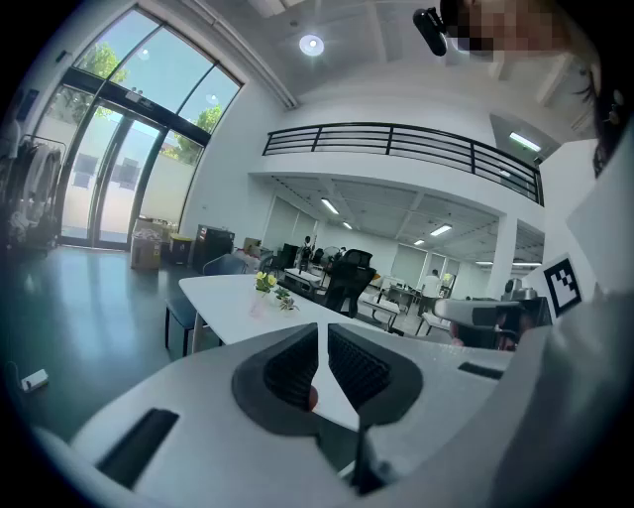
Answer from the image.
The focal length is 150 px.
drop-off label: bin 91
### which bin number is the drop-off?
bin 91

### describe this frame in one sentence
A fisheye wrist view of a bright, high-ceilinged workspace with a gripper in front, a white table with yellow flowers on it, office chairs, tall glass doors and a railed upper level.

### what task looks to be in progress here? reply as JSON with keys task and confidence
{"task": "unclear; the gripper is held near a white table and no object is clearly being grasped", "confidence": "low"}

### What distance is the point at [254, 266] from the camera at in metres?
3.27

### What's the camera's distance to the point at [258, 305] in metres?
0.67

